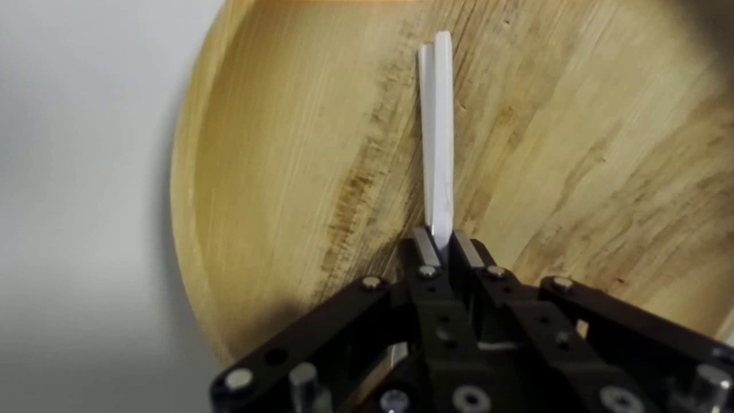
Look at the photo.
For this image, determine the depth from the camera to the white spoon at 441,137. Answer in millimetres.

Looks like 165 mm.

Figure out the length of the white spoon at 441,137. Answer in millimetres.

Roughly 83 mm.

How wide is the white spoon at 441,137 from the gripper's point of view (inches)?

About 0.5 in.

